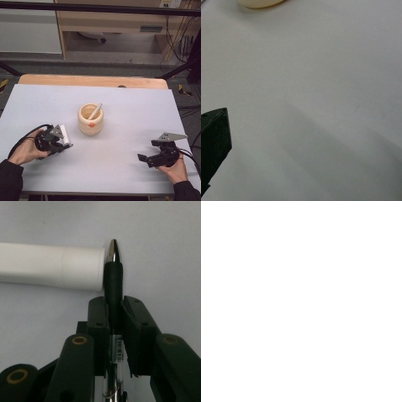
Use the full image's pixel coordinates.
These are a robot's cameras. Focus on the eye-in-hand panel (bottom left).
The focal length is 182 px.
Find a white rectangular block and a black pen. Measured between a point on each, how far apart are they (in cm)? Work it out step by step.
White rectangular block: at (23, 264), depth ≈ 9.8 cm
Black pen: at (114, 271), depth ≈ 9.2 cm
Gap across the image ≈ 4.9 cm
Depth gap = 9.8 - 9.2 = 0.6 cm
Total distance = sqrt(gap across the image^2 + depth gap^2) = sqrt(4.9^2 + 0.6^2) = 4.9 cm
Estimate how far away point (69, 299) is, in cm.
11.6
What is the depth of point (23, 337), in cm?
11.2
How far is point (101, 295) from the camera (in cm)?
9.9
